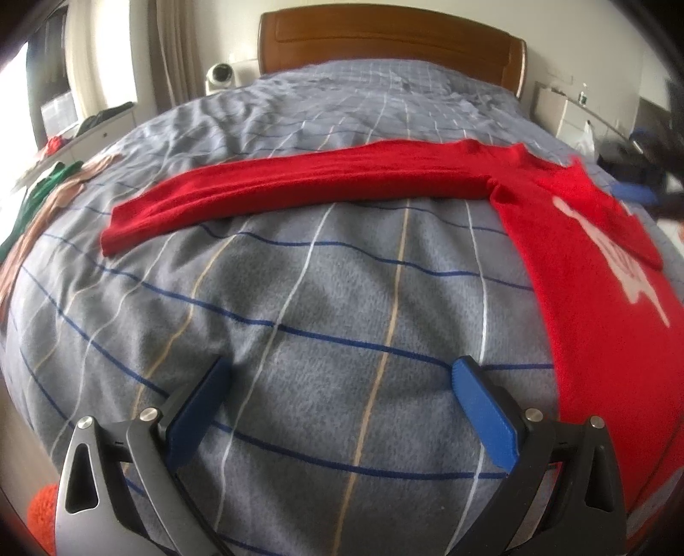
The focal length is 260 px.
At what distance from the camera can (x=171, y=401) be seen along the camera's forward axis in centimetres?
6.6

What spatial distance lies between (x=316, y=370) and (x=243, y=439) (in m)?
0.038

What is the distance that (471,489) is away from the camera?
0.064 metres

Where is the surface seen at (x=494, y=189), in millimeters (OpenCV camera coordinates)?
(129, -78, 182)

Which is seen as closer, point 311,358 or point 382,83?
point 311,358

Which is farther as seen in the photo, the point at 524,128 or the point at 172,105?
the point at 172,105

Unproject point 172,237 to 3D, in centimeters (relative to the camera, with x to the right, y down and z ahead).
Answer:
(-10.7, -2.9, 14.4)

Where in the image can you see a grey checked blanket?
(342, 299)

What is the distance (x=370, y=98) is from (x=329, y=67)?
88.3 cm

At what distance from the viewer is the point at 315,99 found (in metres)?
0.497

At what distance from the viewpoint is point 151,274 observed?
126mm

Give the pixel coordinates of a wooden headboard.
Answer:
(384, 38)

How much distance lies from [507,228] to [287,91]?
2.463ft

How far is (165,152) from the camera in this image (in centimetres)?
28.1

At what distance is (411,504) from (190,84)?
2395mm

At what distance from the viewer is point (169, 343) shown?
9.9 cm

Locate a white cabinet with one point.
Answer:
(568, 115)

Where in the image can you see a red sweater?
[599,299]

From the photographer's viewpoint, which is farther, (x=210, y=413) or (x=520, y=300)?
(x=520, y=300)

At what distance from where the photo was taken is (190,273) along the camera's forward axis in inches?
4.87

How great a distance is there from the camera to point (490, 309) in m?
0.110
